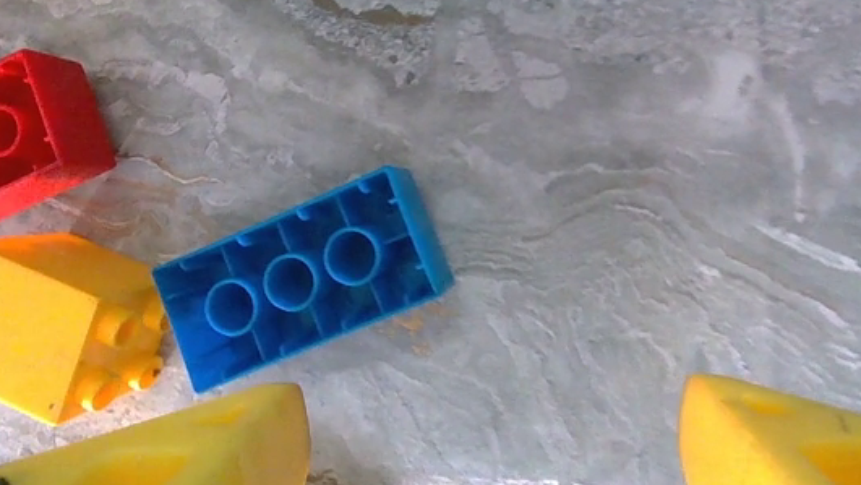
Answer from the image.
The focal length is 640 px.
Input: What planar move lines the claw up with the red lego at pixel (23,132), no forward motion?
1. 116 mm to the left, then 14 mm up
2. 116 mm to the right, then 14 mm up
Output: 1
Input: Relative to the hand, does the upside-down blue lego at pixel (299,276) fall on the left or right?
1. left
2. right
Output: 1
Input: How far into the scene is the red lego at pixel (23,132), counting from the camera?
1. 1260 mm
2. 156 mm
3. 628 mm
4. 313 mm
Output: 2
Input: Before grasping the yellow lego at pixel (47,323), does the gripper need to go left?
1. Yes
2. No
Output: 1
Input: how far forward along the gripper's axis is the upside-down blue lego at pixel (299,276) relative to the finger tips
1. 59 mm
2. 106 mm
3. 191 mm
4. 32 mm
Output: 1
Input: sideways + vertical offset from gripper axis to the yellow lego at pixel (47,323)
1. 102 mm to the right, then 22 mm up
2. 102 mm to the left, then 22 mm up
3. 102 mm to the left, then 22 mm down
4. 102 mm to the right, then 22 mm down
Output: 3
